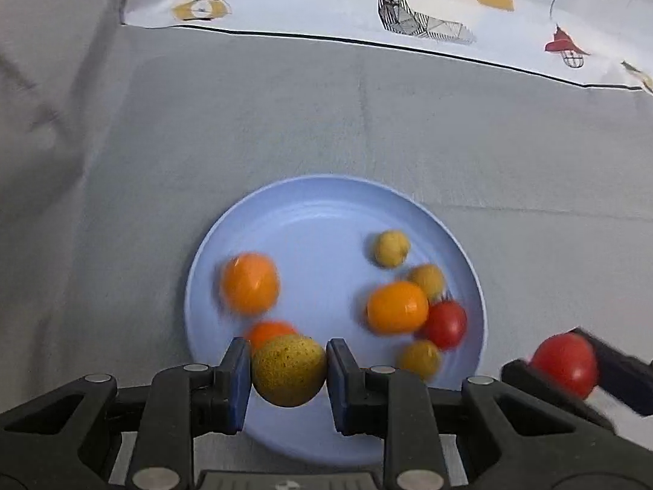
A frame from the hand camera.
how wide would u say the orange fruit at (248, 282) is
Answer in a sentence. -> To fit around the orange fruit at (248, 282), the fingers should spread 0.036 m.
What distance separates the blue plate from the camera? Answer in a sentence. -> In camera coordinates, the blue plate has a depth of 0.319 m.
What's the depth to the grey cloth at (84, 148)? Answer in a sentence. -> The distance from the camera to the grey cloth at (84, 148) comes out to 0.327 m.
